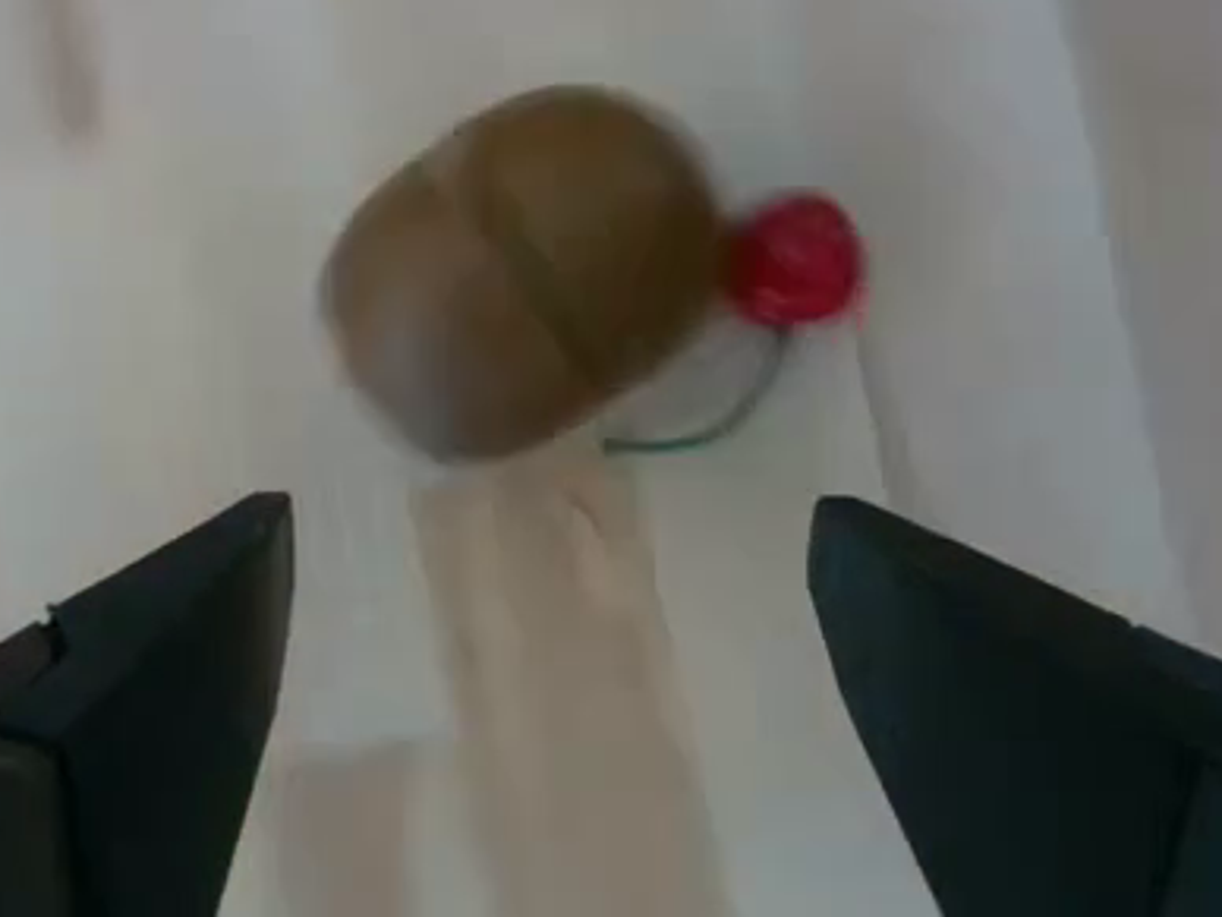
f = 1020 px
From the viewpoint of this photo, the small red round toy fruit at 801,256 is 17 centimetres away.
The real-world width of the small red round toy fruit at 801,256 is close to 2 centimetres.
